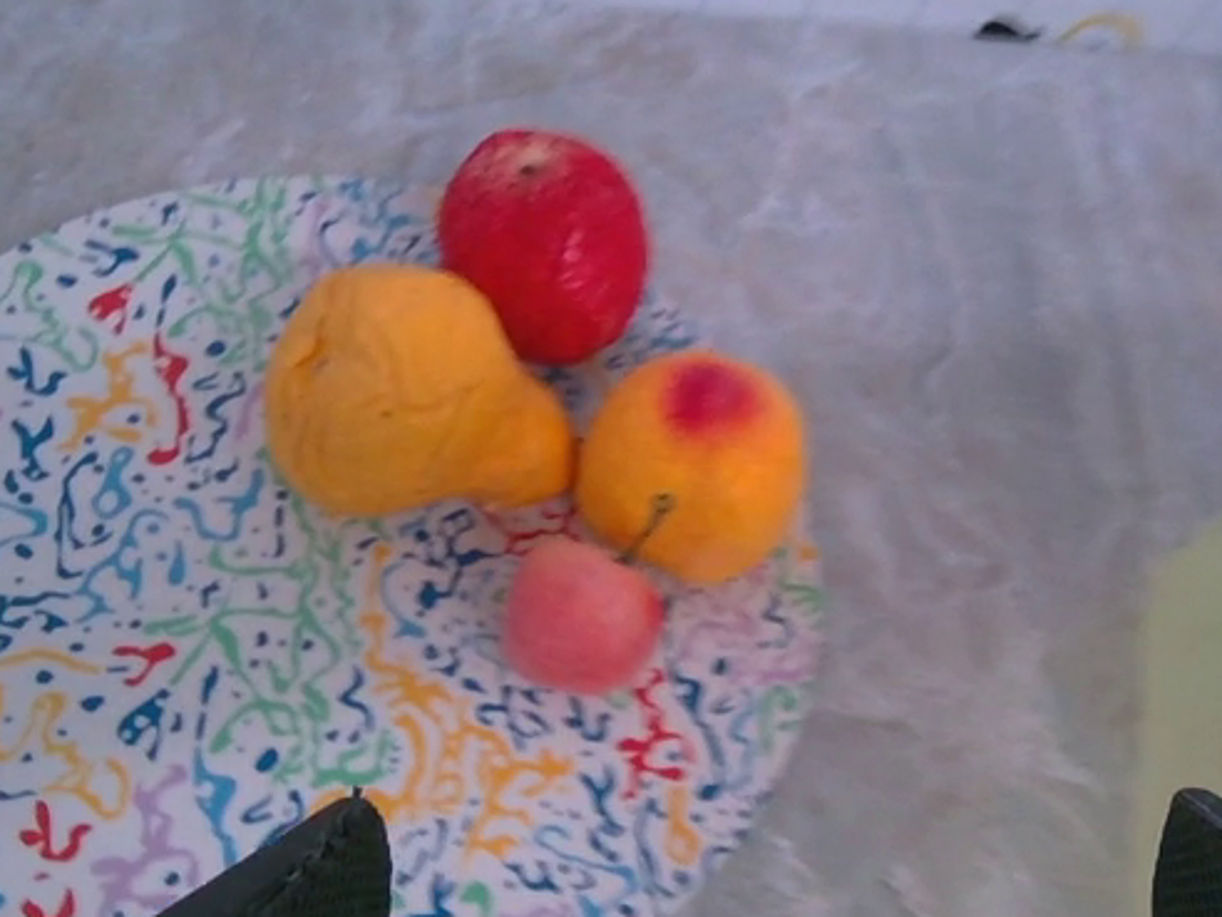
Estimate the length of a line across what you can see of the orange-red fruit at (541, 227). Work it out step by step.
Real span ~ 6.4 cm
Edges: (477, 149), (624, 327)
Span in pixels = sqrt((624 - 477)**2 + (327 - 149)**2) = 231 px
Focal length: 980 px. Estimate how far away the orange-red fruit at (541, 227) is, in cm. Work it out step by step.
Depth = focal length * real span / span in pixels = 980 * 6.4 / 231 = 27.2 cm
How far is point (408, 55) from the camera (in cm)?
36.8
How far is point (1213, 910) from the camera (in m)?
0.08
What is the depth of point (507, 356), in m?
0.25
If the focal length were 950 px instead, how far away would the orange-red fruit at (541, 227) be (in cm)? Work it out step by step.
Depth = focal length * real span / span in pixels = 950 * 6.4 / 231 = 26.3 cm
